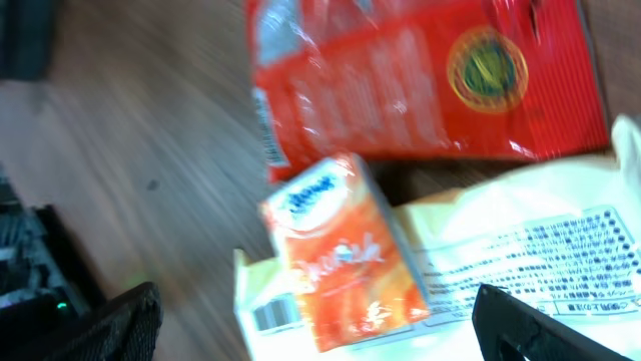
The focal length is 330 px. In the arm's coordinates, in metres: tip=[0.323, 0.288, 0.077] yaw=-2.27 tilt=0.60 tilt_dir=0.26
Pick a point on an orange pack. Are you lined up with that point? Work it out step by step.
Orange pack: pixel (337, 236)
Going straight down, the gripper lands at: (365, 259)
Offset right in the image: about -0.013 m
Offset up in the image: about 0.007 m
Image right, in the arm's axes = (cos(yaw), sin(yaw)) = (cos(-2.27), sin(-2.27)) = (-0.644, -0.765)
Image up, in the arm's axes = (-sin(yaw), cos(yaw)) = (0.765, -0.644)
Move = offset right * image right + offset up * image up = -0.013 * (-0.644, -0.765) + 0.007 * (0.765, -0.644) = (0.014, 0.005) m
Goal = tip + move = (0.323, 0.288) + (0.014, 0.005) = (0.337, 0.293) m
Length of the move = sqrt(0.014^2 + 0.005^2) = 0.015 m
Lined up (within 0.02 m)? 0.015 < 0.02, so yes
